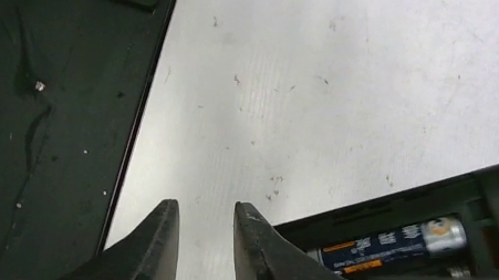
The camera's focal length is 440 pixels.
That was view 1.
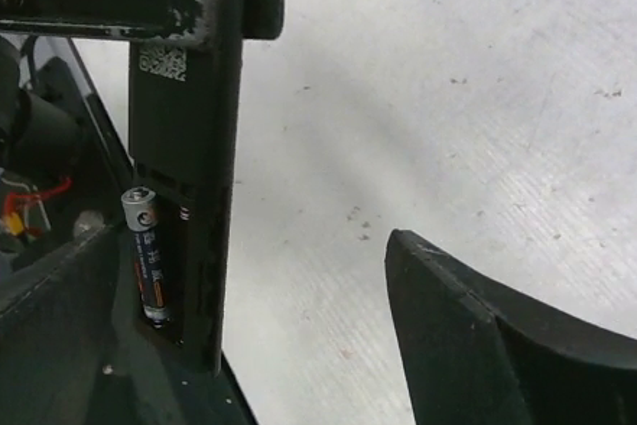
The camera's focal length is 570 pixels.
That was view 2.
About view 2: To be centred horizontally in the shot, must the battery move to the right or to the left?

right

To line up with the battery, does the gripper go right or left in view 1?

right

